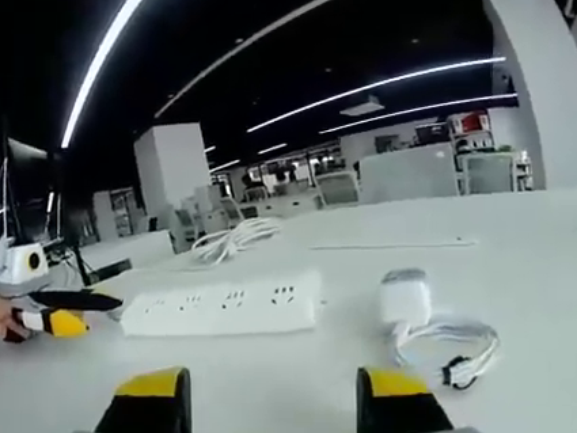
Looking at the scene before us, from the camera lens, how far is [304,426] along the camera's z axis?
113 mm

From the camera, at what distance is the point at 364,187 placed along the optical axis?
1340 mm

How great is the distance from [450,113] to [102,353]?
5.29 metres

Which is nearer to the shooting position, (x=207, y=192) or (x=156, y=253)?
(x=156, y=253)

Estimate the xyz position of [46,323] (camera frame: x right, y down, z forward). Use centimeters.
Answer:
(-27.6, 11.4, 22.4)

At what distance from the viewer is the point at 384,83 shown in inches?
164.71

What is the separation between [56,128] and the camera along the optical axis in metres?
3.19

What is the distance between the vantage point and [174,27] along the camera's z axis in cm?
240.8

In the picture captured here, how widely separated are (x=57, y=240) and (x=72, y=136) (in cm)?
374.0

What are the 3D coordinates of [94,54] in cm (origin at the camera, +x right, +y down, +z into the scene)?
(-185.5, -168.2, 202.7)

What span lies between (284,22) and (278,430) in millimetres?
3300

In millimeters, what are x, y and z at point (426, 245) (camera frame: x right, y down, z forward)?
(200, 36, 379)

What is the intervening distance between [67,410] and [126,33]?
10.803 ft

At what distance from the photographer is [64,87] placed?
2.41 meters

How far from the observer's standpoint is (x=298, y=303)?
218 millimetres

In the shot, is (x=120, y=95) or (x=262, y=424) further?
(x=120, y=95)

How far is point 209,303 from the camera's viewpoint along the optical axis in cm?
24.6

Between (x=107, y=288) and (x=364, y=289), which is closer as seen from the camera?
(x=364, y=289)

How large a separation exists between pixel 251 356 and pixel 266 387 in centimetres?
4.3

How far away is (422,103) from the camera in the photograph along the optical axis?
168.67 inches

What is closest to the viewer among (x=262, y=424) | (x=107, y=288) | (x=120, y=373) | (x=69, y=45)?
(x=262, y=424)

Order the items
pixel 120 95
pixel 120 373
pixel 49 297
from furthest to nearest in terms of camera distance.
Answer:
pixel 120 95 → pixel 49 297 → pixel 120 373

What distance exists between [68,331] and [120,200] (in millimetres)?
5999
